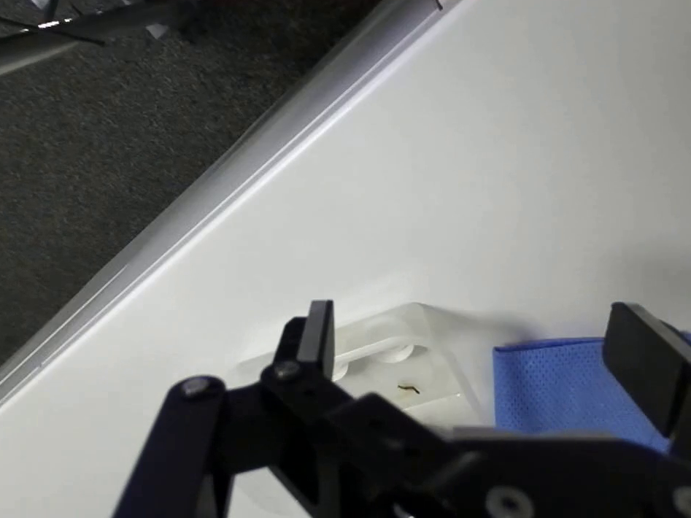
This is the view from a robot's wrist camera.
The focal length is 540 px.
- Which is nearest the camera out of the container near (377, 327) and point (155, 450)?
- point (155, 450)
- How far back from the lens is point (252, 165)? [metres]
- 0.289 m
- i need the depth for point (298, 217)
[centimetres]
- 29.6 cm
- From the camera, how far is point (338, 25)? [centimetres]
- 93.7 cm
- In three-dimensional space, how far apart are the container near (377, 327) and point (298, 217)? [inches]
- 3.2 in
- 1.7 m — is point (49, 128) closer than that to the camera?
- yes
